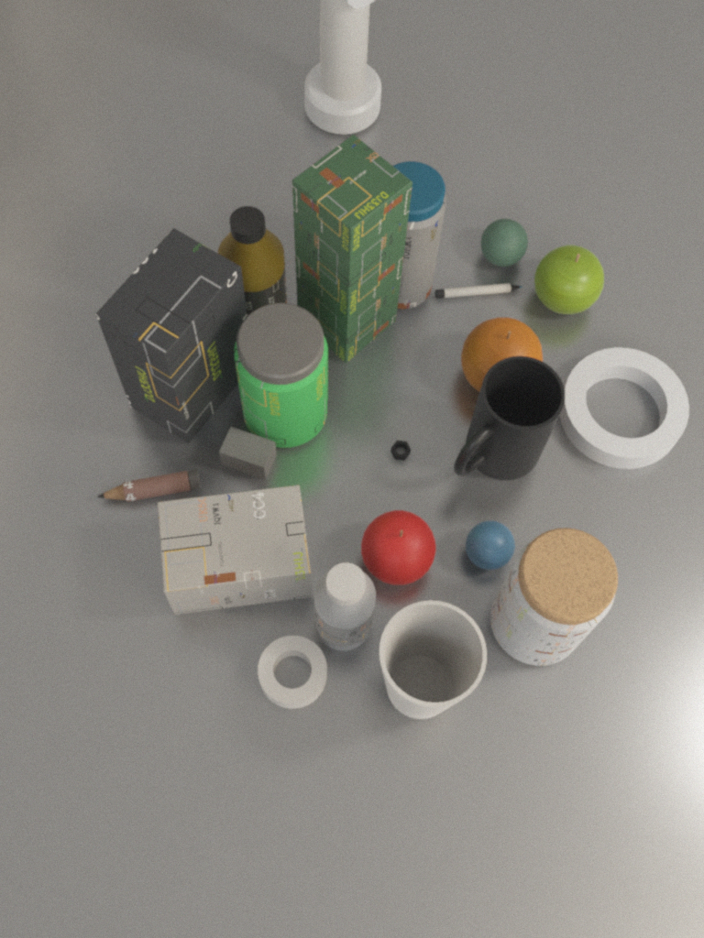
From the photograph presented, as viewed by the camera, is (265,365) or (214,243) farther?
(214,243)

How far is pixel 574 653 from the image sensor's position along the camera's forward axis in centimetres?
87.3

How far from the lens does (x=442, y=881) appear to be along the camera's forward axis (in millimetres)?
796

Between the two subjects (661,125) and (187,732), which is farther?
(661,125)

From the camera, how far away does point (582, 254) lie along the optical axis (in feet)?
3.18

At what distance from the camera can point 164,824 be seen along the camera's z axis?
2.650 feet

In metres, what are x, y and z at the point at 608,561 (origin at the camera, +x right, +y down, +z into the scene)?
(0.192, 0.069, 0.764)

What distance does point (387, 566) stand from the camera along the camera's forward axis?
2.787 feet

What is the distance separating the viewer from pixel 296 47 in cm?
114.8

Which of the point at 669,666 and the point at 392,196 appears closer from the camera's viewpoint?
the point at 392,196

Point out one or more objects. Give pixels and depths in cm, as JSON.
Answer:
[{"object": "ball", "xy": [489, 545], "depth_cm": 86.7}]

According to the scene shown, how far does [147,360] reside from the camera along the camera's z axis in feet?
2.72

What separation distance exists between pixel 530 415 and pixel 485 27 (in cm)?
50.8

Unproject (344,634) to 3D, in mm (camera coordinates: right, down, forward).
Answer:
(-6, 133, 819)

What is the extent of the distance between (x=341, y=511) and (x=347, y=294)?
194 mm

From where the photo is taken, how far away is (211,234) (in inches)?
40.97

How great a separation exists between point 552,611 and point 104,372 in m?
0.48

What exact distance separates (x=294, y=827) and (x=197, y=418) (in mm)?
364
